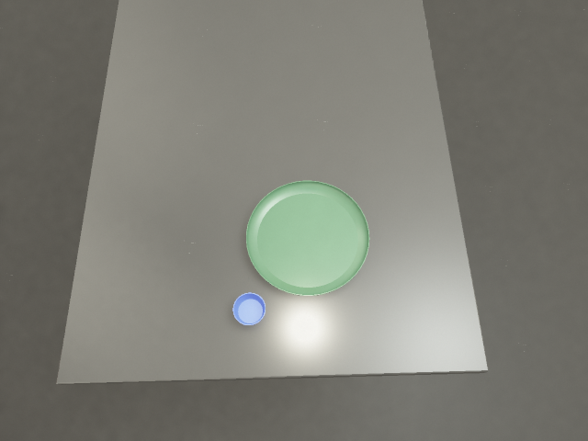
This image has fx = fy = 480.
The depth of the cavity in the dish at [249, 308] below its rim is 1.9 centimetres.
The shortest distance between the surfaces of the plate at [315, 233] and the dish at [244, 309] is 3.0 centimetres.
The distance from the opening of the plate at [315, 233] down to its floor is 1.7 centimetres.
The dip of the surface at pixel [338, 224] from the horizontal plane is 0°.
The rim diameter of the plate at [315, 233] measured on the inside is 22.9 centimetres.
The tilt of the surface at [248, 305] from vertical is 89°.
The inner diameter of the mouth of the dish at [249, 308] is 5.5 centimetres.
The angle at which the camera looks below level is 67°.
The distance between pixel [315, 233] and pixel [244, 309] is 19.4 centimetres.
